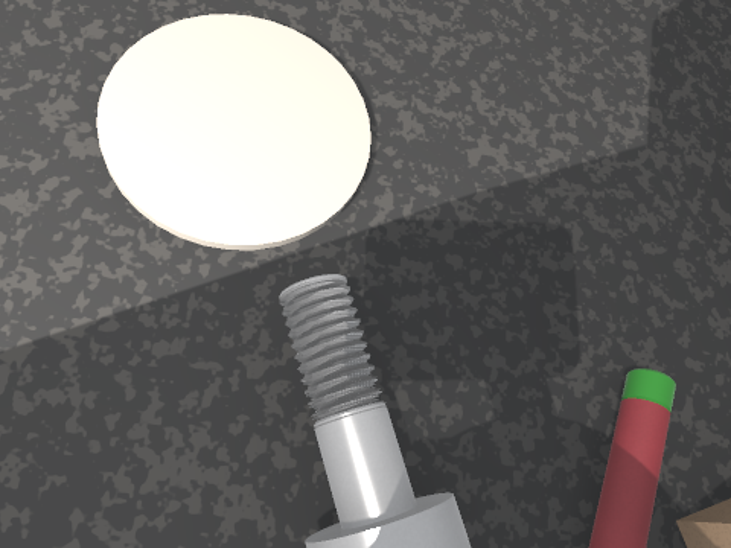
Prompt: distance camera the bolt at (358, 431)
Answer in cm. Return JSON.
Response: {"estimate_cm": 14}

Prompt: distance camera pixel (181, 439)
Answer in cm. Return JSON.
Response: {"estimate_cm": 16}

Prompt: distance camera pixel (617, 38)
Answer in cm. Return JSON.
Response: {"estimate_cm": 25}

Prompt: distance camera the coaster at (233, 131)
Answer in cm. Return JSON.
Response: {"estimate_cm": 19}

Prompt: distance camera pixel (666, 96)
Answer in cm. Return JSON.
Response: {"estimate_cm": 25}

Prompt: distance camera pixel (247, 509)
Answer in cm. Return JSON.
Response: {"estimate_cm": 16}

